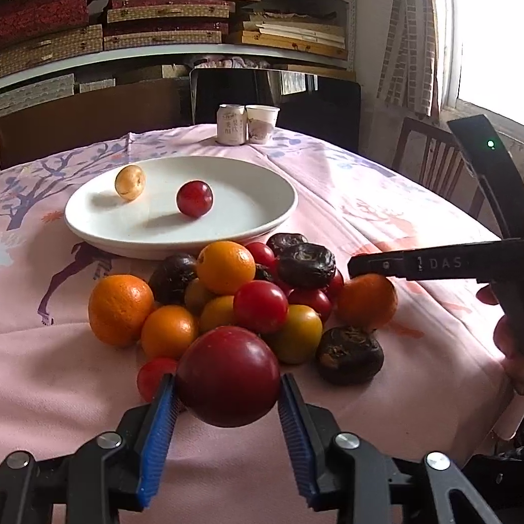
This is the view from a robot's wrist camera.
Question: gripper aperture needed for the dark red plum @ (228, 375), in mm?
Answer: Around 38 mm

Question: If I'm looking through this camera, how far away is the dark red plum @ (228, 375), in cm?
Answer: Around 10.4 cm

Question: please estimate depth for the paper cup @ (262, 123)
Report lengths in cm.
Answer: Around 58.5 cm

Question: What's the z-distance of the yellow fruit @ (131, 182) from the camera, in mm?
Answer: Around 352 mm

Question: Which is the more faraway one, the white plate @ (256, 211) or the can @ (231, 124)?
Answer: The can

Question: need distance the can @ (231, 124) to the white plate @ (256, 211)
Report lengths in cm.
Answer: Around 36.5 cm

